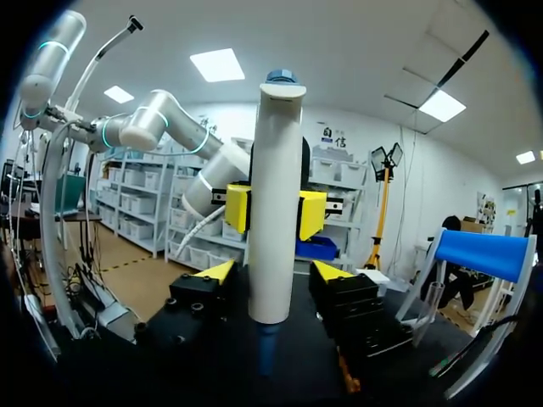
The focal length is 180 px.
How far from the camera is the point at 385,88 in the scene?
63.08 inches

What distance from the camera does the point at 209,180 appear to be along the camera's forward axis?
1.082ft

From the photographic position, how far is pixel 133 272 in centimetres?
143.4

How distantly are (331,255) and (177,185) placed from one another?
6.424 ft

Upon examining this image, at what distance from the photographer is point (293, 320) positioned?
356 mm

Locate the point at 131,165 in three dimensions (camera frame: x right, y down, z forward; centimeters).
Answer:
(-272.2, -61.6, 256.5)

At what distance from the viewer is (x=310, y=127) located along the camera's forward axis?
7.988 ft

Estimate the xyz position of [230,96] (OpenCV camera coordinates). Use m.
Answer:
(-0.719, -1.638, 2.485)

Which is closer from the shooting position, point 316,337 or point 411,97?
point 316,337

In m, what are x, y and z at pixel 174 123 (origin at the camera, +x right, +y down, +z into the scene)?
(-0.321, -0.239, 0.471)

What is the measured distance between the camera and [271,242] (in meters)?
0.082

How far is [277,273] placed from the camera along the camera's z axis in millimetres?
85

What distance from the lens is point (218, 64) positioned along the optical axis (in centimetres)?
166.7

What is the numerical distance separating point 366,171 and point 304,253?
1144 mm

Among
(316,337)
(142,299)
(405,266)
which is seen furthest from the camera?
(405,266)

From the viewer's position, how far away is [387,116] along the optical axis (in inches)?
86.24

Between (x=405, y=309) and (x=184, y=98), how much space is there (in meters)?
3.623

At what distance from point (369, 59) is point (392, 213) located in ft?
6.691

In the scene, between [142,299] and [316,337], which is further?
[142,299]

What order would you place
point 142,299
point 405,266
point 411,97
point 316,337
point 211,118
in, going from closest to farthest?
point 316,337 → point 142,299 → point 411,97 → point 405,266 → point 211,118

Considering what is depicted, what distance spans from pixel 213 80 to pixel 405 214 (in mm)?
3401

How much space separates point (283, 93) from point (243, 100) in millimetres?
3018
